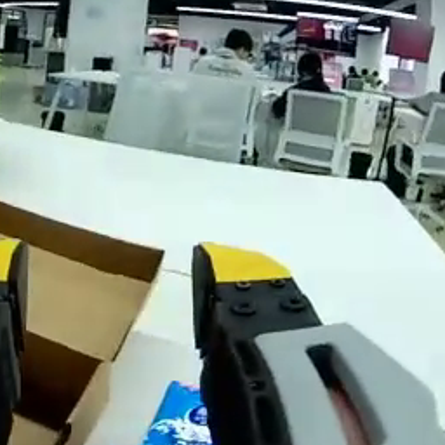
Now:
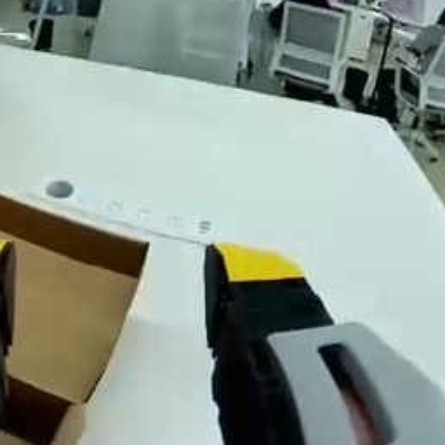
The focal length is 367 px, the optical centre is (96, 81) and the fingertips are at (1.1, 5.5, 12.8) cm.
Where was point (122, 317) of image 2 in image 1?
[137, 307]
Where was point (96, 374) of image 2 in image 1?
[118, 341]
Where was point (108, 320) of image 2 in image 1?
[125, 307]
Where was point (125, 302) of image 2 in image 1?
[139, 298]
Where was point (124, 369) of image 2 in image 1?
[138, 370]
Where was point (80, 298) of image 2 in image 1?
[100, 293]
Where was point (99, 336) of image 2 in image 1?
[118, 317]
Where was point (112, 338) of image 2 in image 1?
[129, 319]
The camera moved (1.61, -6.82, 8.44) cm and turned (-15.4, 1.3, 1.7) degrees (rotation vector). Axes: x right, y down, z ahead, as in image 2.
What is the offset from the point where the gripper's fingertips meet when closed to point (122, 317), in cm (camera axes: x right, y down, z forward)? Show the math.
Match in image 1: (137, 307)
Lens distortion: significant, but it mostly cancels in the depth
Corrected for the turn = (137, 307) rotated by (15.4, -1.3, -1.7) degrees = (129, 186)
Shift in y = 186 - 317 = -131 px
Pixels from centre = 186 - 81 = 105 px
Depth = (focal length * move down - pixels from centre * move ahead) / shift = (367 * (-6.82) - 105 * 8.44) / (-131) = (-2502.94 - 886.2) / (-131) = -3389.14 / (-131) = 25.9 cm
Right of the camera ≈ 2.2 cm
Down from the camera ≈ 19.6 cm
Offset = (right, down, depth) - fingertips = (2.2, 19.6, 25.9) - (1.1, 5.5, 12.8) = (1.1, 14.1, 13.1) cm
Between the fingers? no
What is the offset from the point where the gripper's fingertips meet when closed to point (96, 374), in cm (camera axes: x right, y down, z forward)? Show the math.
Match in image 1: (118, 341)
Lens distortion: too large to triangulate
Estimated depth ≈ 18.9 cm
Right of the camera ≈ 0.0 cm
Down from the camera ≈ 19.8 cm
Offset = (right, down, depth) - fingertips = (0.0, 19.8, 18.9) - (1.1, 5.5, 12.8) = (-1.1, 14.3, 6.1) cm
Between the fingers? no
